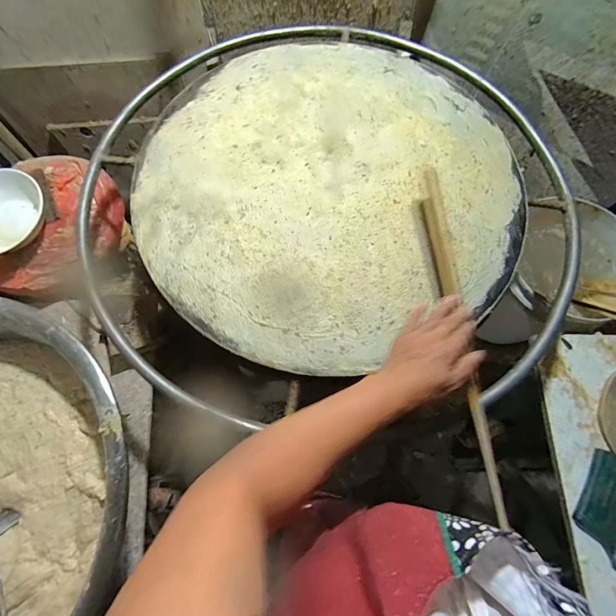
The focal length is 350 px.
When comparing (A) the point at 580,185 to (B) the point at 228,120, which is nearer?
(B) the point at 228,120

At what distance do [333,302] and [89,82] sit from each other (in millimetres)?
933

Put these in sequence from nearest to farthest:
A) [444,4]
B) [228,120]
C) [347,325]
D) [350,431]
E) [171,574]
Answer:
[171,574], [350,431], [347,325], [228,120], [444,4]

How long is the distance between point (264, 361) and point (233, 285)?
120 mm

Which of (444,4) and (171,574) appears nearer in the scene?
(171,574)

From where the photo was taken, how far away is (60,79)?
0.868 metres

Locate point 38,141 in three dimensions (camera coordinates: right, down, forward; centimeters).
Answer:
(-83.9, -51.8, 102.3)

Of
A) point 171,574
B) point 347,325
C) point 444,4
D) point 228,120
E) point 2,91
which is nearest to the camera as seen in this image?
point 171,574

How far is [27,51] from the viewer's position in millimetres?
795

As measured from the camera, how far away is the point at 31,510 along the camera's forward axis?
53.9 cm

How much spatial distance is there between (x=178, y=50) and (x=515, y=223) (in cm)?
88.7

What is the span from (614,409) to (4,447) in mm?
1043

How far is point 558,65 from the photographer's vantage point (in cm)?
72.9

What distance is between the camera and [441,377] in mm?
411

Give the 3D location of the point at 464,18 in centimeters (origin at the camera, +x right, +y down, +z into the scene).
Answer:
(35.3, -66.0, 77.5)

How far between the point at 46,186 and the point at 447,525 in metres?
0.894

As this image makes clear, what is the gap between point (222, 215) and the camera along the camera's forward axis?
21.43 inches

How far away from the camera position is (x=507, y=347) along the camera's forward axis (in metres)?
0.945

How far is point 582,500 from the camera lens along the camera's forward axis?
603mm

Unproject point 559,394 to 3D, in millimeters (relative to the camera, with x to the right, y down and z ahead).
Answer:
(447, 151, 652)

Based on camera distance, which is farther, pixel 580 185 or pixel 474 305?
pixel 580 185

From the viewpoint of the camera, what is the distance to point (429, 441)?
1235 millimetres

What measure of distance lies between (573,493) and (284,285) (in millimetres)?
586
